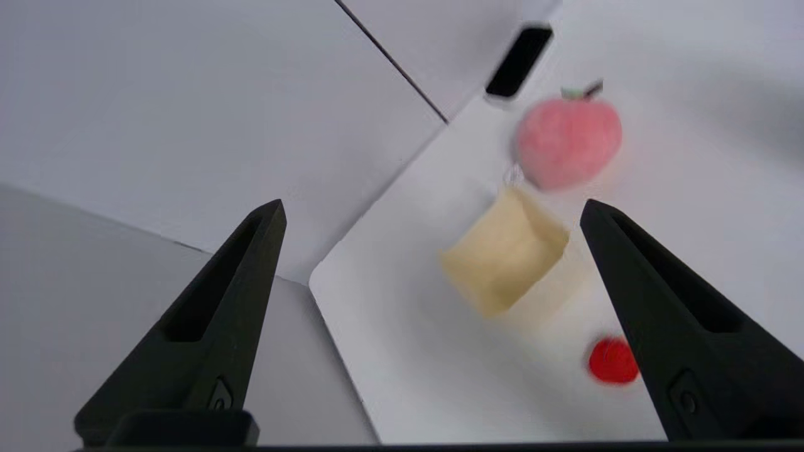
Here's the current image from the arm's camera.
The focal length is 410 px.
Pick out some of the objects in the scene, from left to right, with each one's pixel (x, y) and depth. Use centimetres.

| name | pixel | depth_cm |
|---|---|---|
| beige sticky note pad | [517, 255] | 48.2 |
| black rectangular device | [531, 42] | 61.1 |
| pink plush peach | [564, 142] | 46.1 |
| red round object | [612, 361] | 40.4 |

